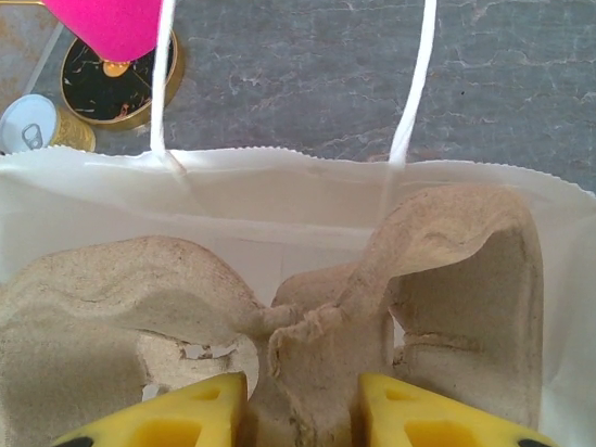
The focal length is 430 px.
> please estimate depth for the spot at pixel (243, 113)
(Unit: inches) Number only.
18.8
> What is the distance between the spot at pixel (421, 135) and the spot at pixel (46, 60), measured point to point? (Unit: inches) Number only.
20.0
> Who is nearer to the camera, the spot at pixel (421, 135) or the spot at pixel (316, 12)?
spot at pixel (421, 135)
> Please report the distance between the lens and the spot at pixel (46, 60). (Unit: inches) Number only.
22.8
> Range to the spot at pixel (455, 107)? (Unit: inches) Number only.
16.7
